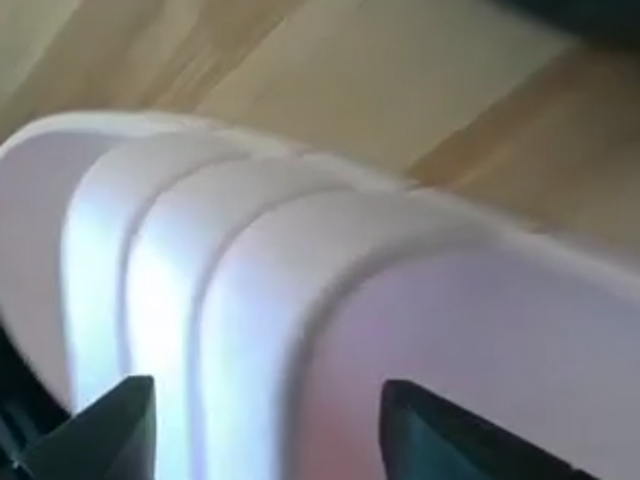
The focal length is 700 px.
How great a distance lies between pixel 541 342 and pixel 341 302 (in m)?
0.068

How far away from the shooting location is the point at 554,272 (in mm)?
155

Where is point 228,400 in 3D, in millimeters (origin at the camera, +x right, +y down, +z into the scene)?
(-15, 27, 114)

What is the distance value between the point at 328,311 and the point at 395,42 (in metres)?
0.076

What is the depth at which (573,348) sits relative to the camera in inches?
6.20

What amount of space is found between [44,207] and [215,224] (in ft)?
0.277

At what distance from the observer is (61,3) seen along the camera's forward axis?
0.191 metres

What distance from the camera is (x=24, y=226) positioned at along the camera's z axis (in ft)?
0.608

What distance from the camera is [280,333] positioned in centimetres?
10.7

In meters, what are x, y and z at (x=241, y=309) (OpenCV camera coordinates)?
(-0.013, 0.011, 0.111)

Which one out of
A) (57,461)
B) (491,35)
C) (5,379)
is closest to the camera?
(57,461)

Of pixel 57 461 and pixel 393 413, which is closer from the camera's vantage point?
pixel 57 461

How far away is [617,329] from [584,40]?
58 millimetres

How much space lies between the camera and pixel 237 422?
0.375 feet

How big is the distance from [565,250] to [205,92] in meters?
0.093

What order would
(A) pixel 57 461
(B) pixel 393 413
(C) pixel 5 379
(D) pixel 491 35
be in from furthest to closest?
(C) pixel 5 379
(D) pixel 491 35
(B) pixel 393 413
(A) pixel 57 461

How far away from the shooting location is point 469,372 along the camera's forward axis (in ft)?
0.523

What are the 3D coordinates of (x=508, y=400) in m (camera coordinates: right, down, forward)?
(0.041, 0.036, 0.162)

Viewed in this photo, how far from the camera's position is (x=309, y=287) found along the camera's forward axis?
108 mm

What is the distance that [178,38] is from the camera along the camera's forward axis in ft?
0.588

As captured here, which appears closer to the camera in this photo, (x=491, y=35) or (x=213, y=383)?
(x=213, y=383)

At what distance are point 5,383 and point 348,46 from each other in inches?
5.54
